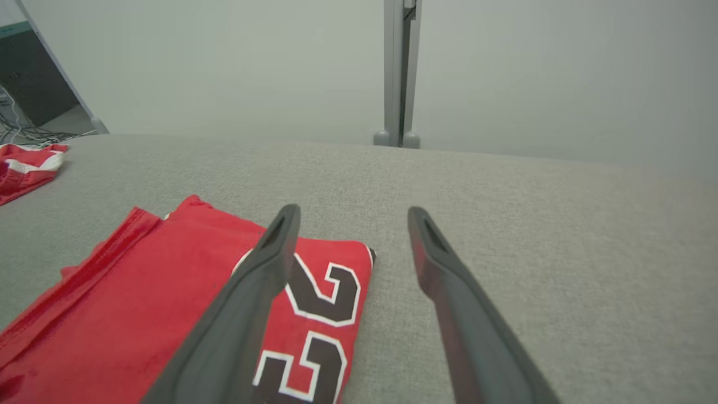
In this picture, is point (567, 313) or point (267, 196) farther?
point (267, 196)

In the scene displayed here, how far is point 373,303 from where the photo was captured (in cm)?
18.8

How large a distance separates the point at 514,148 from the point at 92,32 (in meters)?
1.09

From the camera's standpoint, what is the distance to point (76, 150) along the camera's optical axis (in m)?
0.44

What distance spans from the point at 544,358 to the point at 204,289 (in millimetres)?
207

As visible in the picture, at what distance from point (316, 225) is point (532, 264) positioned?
0.582ft

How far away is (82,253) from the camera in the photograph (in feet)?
0.78

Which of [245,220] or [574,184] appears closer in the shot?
[245,220]

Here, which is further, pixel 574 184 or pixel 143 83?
pixel 143 83

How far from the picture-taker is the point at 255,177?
31.6 centimetres

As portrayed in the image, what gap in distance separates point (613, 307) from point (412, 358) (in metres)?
0.14

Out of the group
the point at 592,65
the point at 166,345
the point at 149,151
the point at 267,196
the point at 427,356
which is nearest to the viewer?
the point at 166,345

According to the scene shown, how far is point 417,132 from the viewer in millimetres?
632

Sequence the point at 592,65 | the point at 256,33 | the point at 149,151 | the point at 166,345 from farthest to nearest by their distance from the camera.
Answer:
1. the point at 256,33
2. the point at 592,65
3. the point at 149,151
4. the point at 166,345

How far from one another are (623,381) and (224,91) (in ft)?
2.71

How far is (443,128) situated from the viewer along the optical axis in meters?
0.61

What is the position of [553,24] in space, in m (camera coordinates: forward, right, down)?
(0.440, 0.329, -0.292)

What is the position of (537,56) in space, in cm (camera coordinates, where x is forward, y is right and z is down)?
(47.6, 32.2, -25.5)

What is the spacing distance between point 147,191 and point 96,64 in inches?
29.83

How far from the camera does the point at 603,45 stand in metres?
0.44

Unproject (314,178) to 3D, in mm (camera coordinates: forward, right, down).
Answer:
(310, -49, -24)

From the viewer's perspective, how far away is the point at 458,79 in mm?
536

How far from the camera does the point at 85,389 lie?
0.12 m
